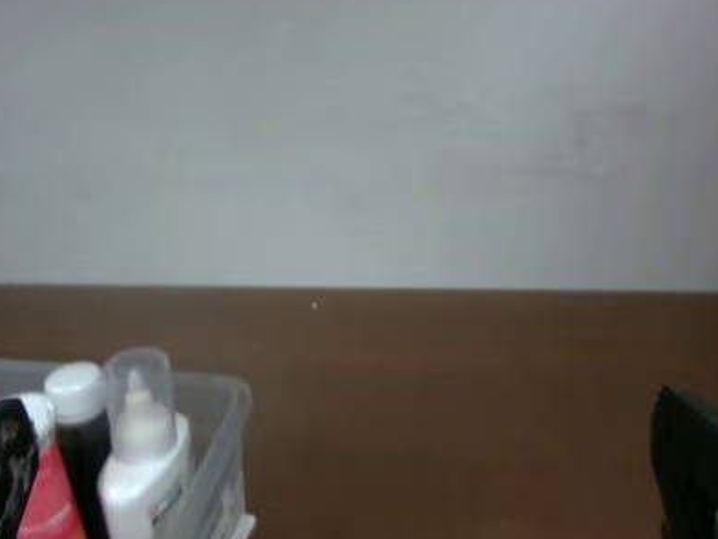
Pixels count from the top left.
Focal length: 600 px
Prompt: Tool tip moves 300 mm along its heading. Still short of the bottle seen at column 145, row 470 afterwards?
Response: No

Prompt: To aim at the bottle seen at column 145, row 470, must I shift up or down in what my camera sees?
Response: down

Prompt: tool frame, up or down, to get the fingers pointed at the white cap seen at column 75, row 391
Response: down

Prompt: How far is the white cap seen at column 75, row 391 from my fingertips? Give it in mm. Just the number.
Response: 256

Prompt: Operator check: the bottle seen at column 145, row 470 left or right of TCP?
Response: left

